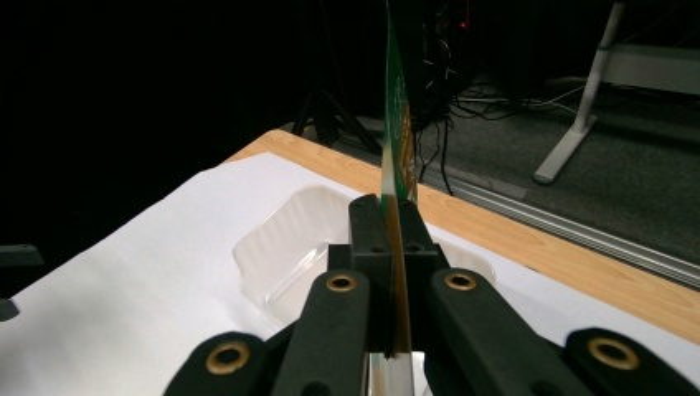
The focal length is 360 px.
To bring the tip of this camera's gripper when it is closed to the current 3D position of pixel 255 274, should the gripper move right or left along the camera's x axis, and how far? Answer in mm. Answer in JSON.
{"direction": "left", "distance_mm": 114}

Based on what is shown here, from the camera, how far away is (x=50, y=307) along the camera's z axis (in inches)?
18.29

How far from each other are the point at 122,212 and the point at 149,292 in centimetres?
86.5

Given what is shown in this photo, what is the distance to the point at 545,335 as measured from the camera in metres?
0.344

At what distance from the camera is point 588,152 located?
57.67 inches

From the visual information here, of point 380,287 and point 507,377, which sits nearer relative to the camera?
point 507,377

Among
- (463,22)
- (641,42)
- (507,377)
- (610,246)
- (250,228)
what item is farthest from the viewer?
(463,22)

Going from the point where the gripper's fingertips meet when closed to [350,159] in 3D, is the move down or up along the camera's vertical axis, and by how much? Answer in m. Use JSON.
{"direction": "up", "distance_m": 0.074}

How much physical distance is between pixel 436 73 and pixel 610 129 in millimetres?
797

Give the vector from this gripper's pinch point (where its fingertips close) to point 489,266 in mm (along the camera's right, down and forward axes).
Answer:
(112, 53, 196)

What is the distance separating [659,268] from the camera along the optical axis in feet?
3.404

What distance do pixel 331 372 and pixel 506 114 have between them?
1.924 m

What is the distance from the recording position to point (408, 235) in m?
0.087

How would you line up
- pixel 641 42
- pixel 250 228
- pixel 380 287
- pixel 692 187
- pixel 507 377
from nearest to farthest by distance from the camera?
pixel 507 377 → pixel 380 287 → pixel 250 228 → pixel 692 187 → pixel 641 42

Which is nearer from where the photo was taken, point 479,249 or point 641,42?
point 479,249

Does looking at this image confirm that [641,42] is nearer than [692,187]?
No

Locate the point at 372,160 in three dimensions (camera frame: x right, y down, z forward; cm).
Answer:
(10.6, -17.0, 166.1)

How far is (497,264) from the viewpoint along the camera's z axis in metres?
0.407

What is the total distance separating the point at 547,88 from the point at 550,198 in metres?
0.806

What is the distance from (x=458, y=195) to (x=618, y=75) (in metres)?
0.751

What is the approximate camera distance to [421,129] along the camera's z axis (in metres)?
1.789

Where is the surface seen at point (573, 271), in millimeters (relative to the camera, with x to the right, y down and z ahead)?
(257, 84, 408)

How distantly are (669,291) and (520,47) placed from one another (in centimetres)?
149.9

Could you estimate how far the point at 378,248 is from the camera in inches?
3.17

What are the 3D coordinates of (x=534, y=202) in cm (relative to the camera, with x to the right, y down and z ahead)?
(68.2, 1.6, 132.1)

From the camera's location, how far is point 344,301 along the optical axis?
0.065 metres

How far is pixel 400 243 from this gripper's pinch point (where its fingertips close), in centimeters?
3.5
